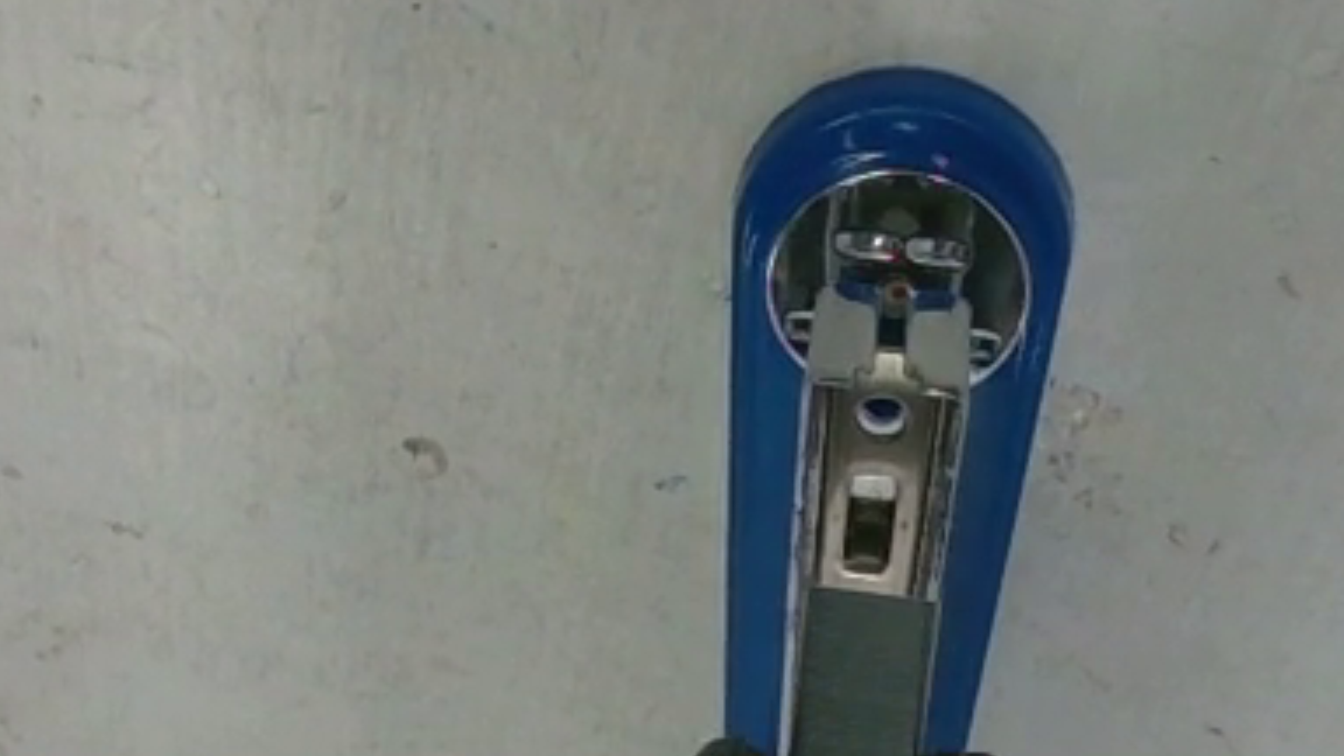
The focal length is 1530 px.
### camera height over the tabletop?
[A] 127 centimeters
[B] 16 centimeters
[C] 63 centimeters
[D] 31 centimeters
B

